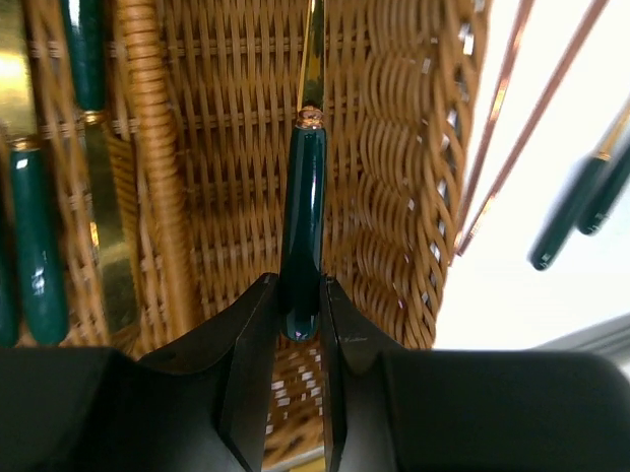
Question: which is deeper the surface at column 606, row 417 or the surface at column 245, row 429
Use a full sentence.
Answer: Given the surface at column 606, row 417 and the surface at column 245, row 429, the farther one from the lens is the surface at column 245, row 429.

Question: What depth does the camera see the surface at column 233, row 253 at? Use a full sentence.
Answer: The depth of the surface at column 233, row 253 is 18.5 cm.

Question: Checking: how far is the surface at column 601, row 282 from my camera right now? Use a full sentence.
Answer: The camera is separated from the surface at column 601, row 282 by 33.6 cm.

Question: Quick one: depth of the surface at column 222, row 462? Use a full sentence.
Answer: The surface at column 222, row 462 appears at a camera distance of 7.1 cm.

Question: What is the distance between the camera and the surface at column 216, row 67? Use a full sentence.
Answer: In this image, the depth of the surface at column 216, row 67 is roughly 15.4 cm.

